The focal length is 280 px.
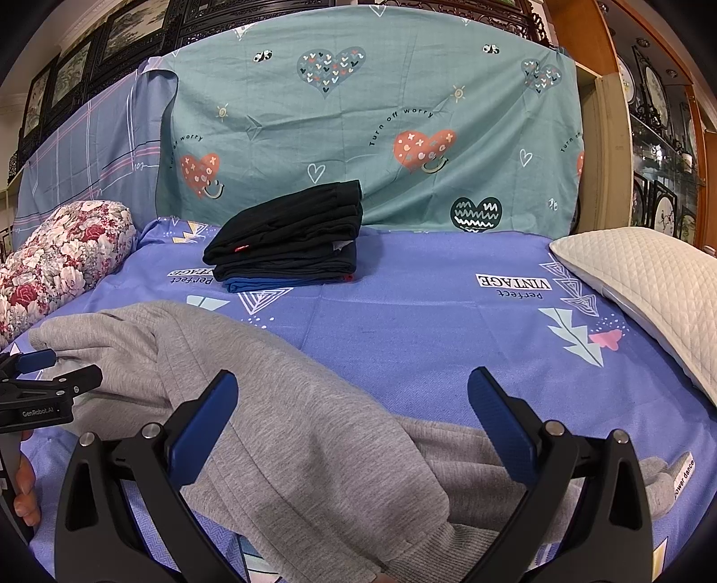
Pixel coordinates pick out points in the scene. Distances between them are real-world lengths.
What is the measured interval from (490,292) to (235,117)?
0.71 meters

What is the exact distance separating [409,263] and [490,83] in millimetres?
537

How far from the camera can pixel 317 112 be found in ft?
1.80

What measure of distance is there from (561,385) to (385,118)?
62.6 centimetres

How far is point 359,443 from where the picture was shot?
0.470 ft

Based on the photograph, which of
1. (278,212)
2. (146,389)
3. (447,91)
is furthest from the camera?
(447,91)

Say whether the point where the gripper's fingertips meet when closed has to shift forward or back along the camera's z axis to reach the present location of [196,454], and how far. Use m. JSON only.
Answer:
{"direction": "back", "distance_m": 0.060}

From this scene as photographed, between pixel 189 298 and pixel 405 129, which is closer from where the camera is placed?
pixel 189 298

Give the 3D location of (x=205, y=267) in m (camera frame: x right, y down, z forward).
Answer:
(-0.308, -0.054, 0.508)

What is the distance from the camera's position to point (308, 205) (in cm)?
39.6

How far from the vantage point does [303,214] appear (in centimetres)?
39.3

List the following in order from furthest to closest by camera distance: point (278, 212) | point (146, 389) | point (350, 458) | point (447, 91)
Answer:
1. point (447, 91)
2. point (278, 212)
3. point (146, 389)
4. point (350, 458)

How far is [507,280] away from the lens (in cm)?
46.9

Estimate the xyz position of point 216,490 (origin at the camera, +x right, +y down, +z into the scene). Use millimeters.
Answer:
(-93, 132, 133)

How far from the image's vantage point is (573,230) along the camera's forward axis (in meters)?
0.73

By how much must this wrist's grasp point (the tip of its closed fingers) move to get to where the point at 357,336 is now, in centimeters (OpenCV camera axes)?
(0.2, 1.8, 21.9)

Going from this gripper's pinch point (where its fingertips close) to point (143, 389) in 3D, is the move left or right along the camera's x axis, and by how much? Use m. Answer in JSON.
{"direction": "left", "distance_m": 0.212}

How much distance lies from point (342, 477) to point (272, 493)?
0.05 m

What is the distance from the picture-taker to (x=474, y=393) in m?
0.11

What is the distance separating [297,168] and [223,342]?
50.8 centimetres

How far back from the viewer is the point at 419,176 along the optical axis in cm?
61.0

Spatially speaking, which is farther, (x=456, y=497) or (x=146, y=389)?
(x=146, y=389)

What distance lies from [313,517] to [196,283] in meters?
0.45

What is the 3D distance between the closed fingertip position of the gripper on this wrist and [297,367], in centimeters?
8.4

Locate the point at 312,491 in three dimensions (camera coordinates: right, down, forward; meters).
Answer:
(-0.026, 0.122, 0.136)

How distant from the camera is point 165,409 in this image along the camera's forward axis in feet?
0.68
